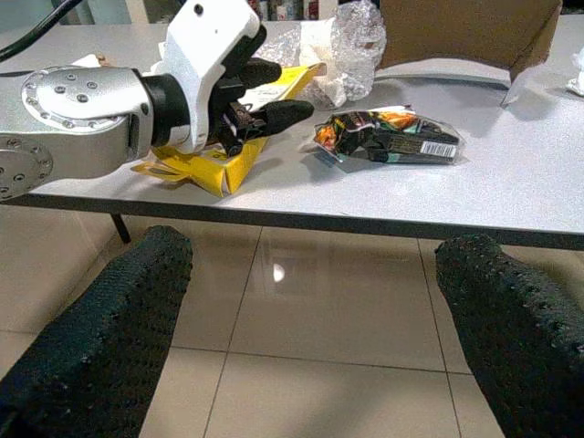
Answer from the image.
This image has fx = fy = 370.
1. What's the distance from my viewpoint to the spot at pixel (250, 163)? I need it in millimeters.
It's roughly 303 millimeters from the lens.
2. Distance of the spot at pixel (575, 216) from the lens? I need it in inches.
Maybe 9.7 inches.
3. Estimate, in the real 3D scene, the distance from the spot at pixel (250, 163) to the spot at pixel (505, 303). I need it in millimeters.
I'd say 251 millimeters.
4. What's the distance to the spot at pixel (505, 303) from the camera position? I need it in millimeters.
About 71 millimeters.
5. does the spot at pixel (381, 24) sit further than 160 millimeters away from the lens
yes
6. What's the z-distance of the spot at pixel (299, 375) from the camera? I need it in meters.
Depth: 0.839 meters.
